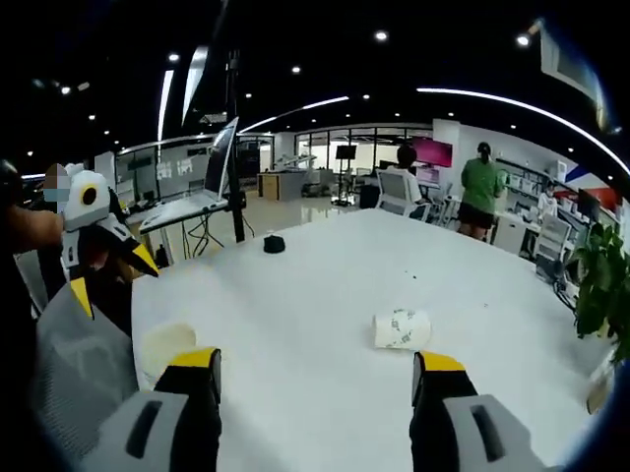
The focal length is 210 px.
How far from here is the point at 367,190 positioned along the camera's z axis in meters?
4.13

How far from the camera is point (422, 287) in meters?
0.44

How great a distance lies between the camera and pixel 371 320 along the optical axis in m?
0.35

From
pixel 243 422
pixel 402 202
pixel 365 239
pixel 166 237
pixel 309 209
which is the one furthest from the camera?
pixel 309 209

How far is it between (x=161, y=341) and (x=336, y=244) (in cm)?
55.1

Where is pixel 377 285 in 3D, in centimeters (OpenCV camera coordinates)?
(13.8, 7.1, 45.0)

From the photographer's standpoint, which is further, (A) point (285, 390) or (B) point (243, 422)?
(A) point (285, 390)

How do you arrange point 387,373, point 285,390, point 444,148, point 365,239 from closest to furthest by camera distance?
point 285,390 → point 387,373 → point 365,239 → point 444,148

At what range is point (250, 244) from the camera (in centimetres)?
66.0

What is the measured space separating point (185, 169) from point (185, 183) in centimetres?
41.0

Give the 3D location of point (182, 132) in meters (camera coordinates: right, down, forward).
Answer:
(-3.905, -3.571, 4.348)

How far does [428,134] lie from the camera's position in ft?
13.57

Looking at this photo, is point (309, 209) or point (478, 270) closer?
point (478, 270)

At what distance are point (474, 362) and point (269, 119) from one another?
609.9 centimetres

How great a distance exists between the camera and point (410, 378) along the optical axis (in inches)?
9.07

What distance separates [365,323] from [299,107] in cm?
528.4

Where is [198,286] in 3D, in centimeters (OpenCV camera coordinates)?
(-27.4, 7.6, 42.3)

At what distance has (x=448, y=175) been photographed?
12.208ft

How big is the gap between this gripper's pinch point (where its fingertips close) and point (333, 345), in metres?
0.19

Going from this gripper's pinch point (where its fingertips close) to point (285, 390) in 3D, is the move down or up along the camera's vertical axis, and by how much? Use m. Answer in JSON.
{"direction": "down", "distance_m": 0.120}

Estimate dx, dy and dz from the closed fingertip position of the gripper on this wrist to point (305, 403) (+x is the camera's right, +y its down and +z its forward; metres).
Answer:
(-0.024, 0.127, 0.077)

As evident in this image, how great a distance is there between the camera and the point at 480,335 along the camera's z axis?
0.916ft

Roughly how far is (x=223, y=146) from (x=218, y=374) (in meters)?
0.63

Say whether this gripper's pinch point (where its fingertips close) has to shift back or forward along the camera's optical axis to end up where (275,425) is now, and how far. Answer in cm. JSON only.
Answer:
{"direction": "forward", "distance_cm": 4.6}

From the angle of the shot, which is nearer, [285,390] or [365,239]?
[285,390]

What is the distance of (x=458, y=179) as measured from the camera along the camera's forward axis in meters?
3.60

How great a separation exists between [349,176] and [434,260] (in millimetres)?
4799
